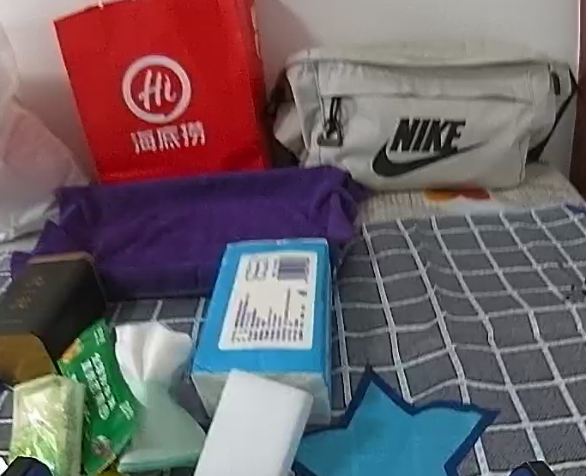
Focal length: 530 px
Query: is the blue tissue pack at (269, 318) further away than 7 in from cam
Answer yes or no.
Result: yes
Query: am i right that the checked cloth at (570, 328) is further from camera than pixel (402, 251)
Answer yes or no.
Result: no
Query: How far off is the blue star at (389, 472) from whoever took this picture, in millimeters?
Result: about 304 mm
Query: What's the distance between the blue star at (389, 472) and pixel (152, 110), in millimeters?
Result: about 504 mm
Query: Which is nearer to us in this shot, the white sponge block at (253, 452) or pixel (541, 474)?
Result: pixel (541, 474)
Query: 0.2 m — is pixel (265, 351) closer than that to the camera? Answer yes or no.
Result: no
